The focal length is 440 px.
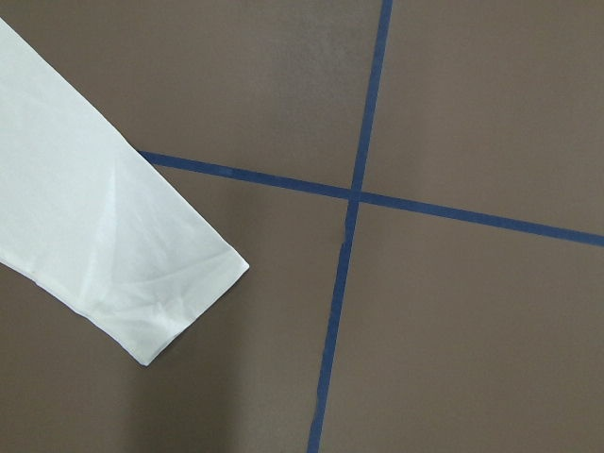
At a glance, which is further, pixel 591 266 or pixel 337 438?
pixel 591 266

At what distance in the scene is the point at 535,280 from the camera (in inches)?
15.93

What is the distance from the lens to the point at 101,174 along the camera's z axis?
39.6 cm

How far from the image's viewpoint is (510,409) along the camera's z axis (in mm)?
391

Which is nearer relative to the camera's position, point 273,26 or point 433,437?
point 433,437

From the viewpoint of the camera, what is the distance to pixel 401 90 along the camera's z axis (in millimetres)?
417

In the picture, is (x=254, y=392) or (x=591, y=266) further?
(x=591, y=266)

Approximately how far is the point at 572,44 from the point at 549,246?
0.668ft

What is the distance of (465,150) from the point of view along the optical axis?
0.414 m

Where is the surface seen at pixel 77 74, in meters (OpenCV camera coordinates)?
(-0.209, -0.140, 0.405)

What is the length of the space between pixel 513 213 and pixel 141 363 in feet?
1.196

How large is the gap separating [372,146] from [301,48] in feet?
0.381

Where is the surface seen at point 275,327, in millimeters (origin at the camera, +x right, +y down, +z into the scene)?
(-25, 91, 390)

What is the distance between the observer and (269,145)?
15.99 inches

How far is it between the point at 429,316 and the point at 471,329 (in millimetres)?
40

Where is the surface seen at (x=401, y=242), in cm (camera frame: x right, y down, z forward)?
(9.1, 1.6, 40.2)

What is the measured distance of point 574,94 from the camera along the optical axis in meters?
0.425

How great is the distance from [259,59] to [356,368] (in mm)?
299

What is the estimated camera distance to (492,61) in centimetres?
42.5

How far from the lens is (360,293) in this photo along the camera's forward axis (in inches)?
15.59

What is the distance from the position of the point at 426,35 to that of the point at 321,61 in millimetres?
106
